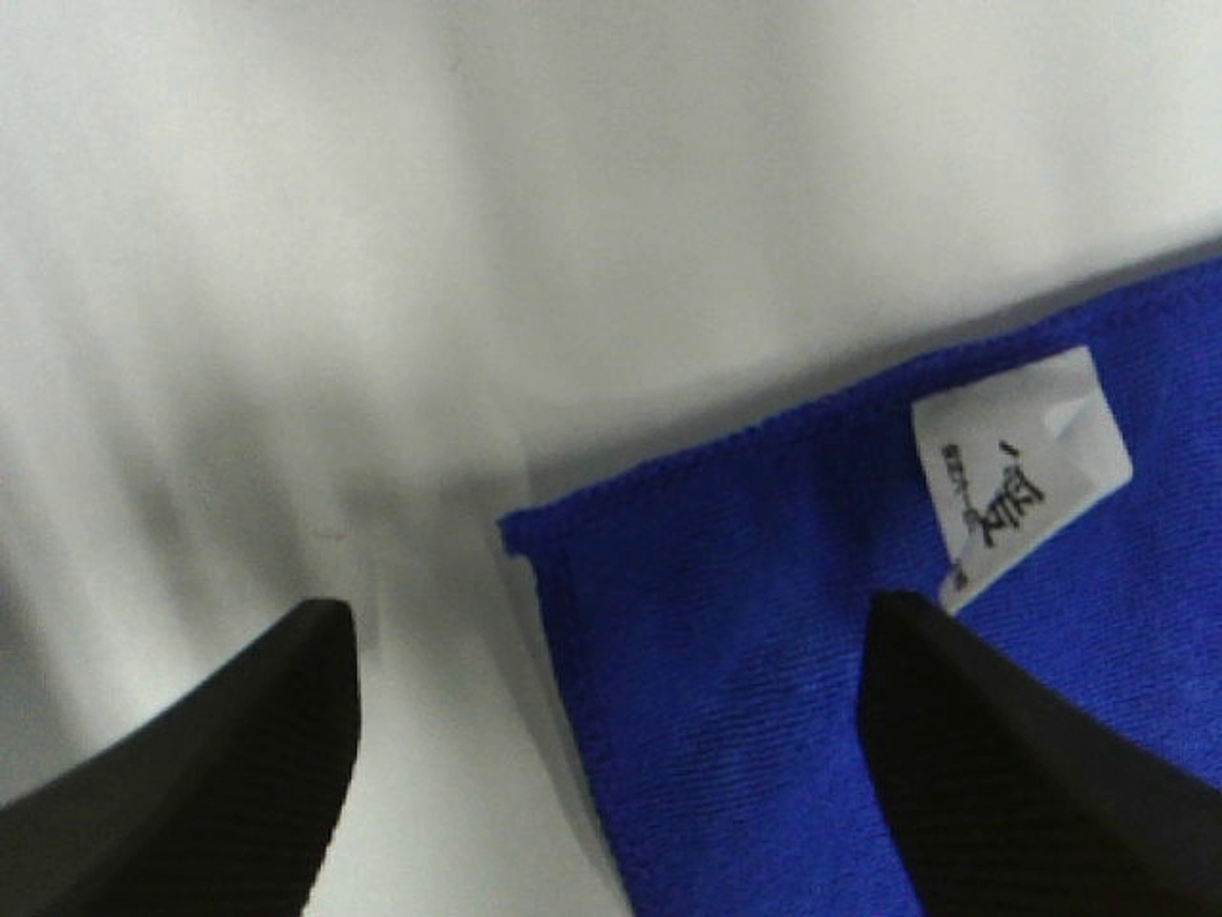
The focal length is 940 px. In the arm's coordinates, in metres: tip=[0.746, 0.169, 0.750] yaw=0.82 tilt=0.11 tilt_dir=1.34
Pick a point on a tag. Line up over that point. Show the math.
Tag: pixel (1020, 447)
Spot straight below the gripper: (595, 606)
Error right in the picture ≈ 0.053 m
Error up in the picture ≈ 0.027 m
Picture right, in the arm's axes = (cos(yaw), sin(yaw)) = (cos(0.82), sin(0.82)) = (0.682, 0.731)
Picture up, in the arm's axes = (-sin(yaw), cos(yaw)) = (-0.731, 0.682)
Move = error right × picture right + error up × picture up = 0.053 × (0.682, 0.731) + 0.027 × (-0.731, 0.682) = (0.016, 0.057) m
New position = tip + move = (0.746, 0.169) + (0.016, 0.057) = (0.762, 0.226) m
Length of the move = √(0.016² + 0.057²) = 0.059 m
Lined up already (within 0.02 m)? 0.059 ≥ 0.02, so no
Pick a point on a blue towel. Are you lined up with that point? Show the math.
Blue towel: pixel (711, 577)
Spot straight below the gripper: (595, 606)
Error right in the picture ≈ 0.017 m
Error up in the picture ≈ 0.004 m
Picture right, in the arm's axes = (cos(yaw), sin(yaw)) = (cos(0.82), sin(0.82)) = (0.682, 0.731)
Picture up, in the arm's axes = (-sin(yaw), cos(yaw)) = (-0.731, 0.682)
Move = error right × picture right + error up × picture up = 0.017 × (0.682, 0.731) + 0.004 × (-0.731, 0.682) = (0.009, 0.015) m
New position = tip + move = (0.746, 0.169) + (0.009, 0.015) = (0.755, 0.184) m
Length of the move = √(0.009² + 0.015²) = 0.017 m
Lined up (within 0.02 m)? 0.017 < 0.02, so yes
